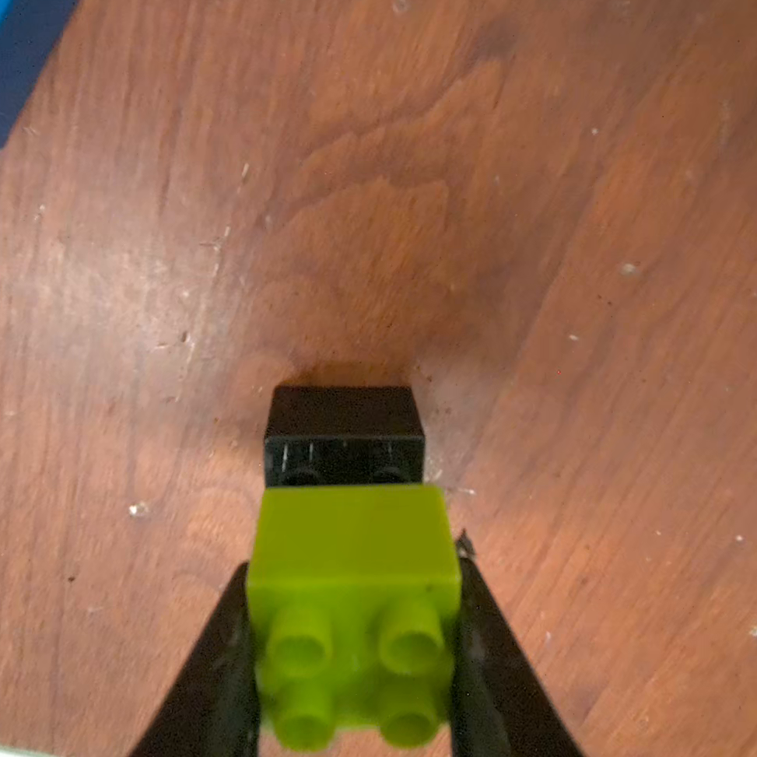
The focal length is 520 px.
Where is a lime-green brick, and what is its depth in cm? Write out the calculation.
Location: (352, 574)
Edge pixels: (250, 619), (456, 615)
Span in the image = √((456 − 250)² + (619 − 615)²) = 206 px
True span ≈ 3.0 cm
Distance from the camera = focal length × true span ÷ span in the image = 520 × 3.0 ÷ 206 = 7.6 cm
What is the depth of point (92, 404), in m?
0.115
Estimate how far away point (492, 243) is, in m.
0.109
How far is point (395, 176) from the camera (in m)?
0.104
